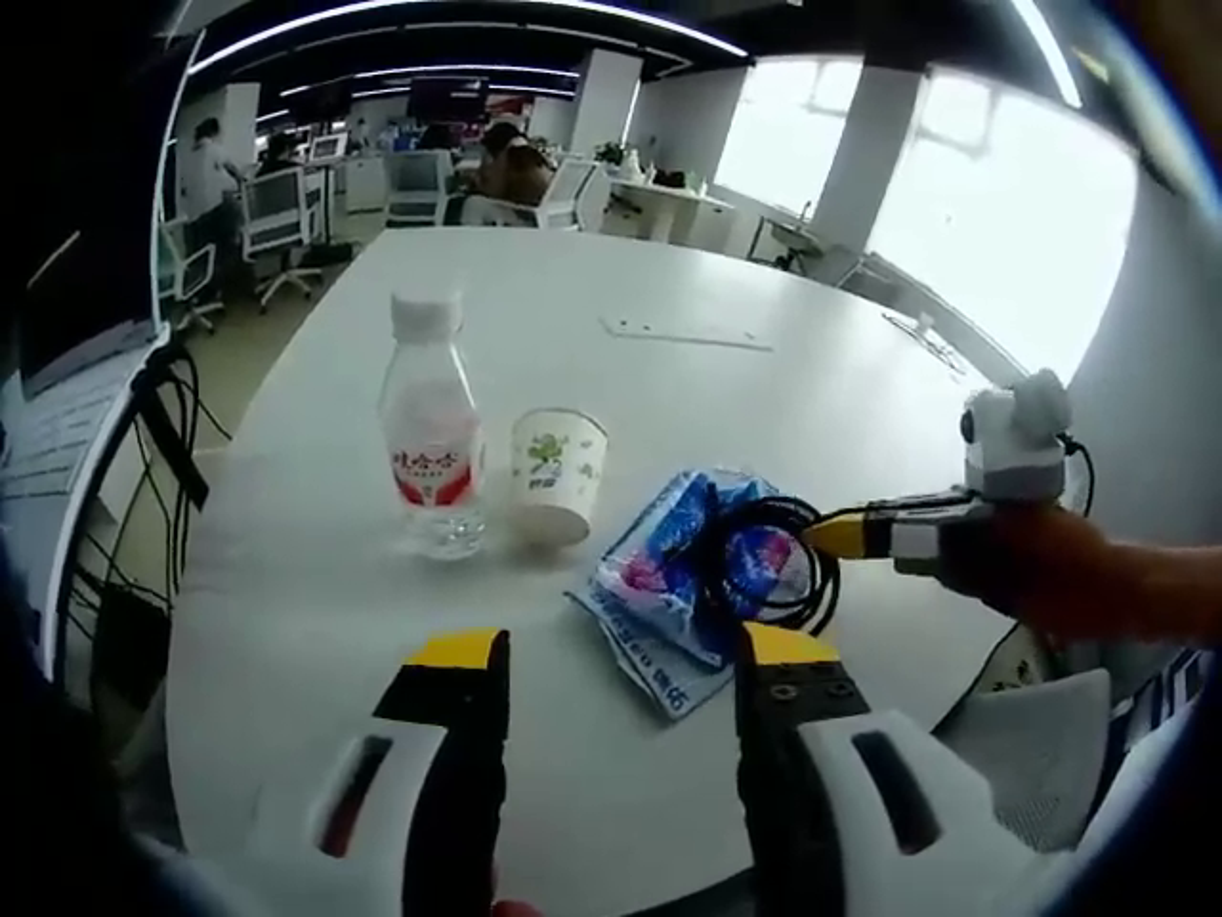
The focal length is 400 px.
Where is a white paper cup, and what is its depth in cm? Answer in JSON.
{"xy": [558, 472], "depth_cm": 24.8}
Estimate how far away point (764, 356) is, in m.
0.594
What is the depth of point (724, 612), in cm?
23.7
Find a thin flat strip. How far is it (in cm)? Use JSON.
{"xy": [688, 333], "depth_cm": 57.9}
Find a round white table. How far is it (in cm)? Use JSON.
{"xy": [573, 287], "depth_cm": 62.7}
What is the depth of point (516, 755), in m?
0.166
